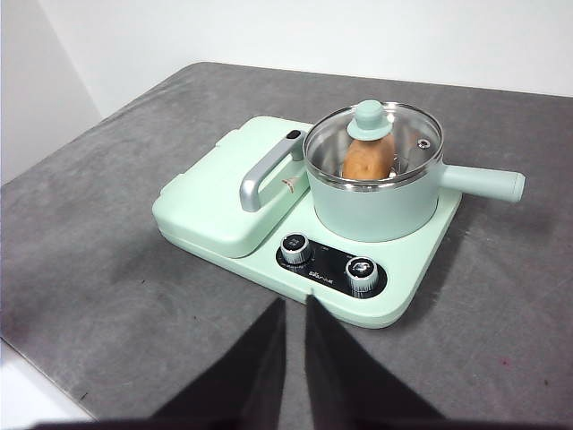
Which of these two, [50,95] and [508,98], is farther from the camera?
[50,95]

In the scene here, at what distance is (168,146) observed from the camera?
2.702 ft

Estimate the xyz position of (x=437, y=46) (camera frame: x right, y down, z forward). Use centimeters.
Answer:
(27.1, -31.7, 76.7)

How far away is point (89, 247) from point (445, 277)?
0.525 meters

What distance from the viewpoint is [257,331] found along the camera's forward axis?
0.320 ft

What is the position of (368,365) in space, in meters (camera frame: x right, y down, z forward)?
(0.015, 0.031, 0.082)

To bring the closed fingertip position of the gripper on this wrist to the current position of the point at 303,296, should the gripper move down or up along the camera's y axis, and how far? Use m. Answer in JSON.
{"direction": "down", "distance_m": 0.060}

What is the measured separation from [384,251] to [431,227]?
6.4 cm

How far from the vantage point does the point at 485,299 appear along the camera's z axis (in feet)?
1.473

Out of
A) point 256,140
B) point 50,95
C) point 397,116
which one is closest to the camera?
point 397,116

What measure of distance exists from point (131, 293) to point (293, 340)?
0.802 feet

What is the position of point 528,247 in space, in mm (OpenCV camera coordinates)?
(282, 41, 487)

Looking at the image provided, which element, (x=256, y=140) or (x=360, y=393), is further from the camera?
(x=256, y=140)

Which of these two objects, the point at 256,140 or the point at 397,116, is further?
the point at 256,140

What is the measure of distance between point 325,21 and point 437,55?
24.7 centimetres

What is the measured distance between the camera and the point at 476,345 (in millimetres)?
414

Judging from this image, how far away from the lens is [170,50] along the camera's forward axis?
118.4cm

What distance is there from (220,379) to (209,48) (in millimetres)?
1143

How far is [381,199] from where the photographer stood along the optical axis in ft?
1.371

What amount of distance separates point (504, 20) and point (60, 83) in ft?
4.869

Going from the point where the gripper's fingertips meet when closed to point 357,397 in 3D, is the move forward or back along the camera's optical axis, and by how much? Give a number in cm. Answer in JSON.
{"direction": "back", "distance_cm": 5.2}

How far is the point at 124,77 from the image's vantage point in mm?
1400

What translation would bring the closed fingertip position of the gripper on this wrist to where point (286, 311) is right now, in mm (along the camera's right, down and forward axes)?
(-9, 87, 361)

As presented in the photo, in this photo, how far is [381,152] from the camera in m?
0.454

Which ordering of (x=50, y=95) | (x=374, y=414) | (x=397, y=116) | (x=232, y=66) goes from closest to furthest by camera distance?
(x=374, y=414) < (x=397, y=116) < (x=232, y=66) < (x=50, y=95)

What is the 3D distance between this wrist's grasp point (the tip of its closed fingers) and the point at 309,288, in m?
0.318

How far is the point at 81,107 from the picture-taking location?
5.245 ft
